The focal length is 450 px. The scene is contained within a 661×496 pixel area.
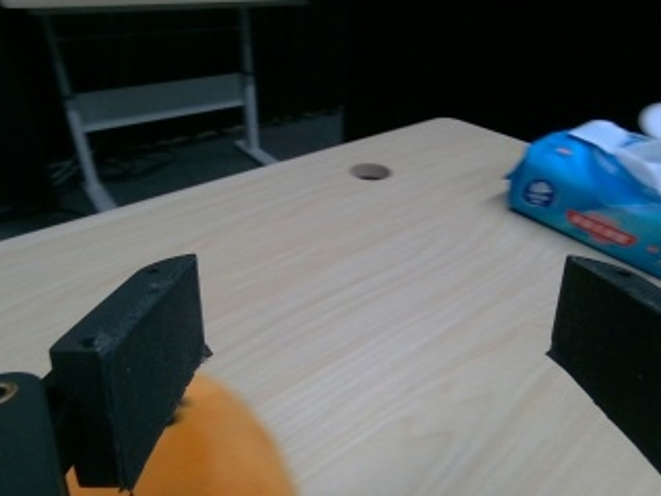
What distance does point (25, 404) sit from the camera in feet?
0.19

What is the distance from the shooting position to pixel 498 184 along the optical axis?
20.06 inches

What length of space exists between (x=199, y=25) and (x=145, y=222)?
199.0cm

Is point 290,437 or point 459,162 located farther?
point 459,162

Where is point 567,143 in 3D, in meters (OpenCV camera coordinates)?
(0.227, -0.100, 0.424)

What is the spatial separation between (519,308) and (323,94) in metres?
2.58

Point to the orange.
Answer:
(211, 455)

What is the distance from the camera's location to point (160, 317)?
7.9cm

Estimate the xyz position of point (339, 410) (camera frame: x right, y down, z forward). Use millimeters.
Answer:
(6, 95, 262)

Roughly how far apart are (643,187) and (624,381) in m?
0.37

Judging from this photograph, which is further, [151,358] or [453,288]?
[453,288]

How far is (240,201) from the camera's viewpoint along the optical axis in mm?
465

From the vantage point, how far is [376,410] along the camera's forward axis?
26.2 cm

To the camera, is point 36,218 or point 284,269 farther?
point 36,218

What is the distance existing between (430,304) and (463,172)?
0.828ft

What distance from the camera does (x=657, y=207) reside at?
35.8 centimetres

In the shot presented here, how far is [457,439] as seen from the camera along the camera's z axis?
0.25m

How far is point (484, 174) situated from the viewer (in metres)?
0.53
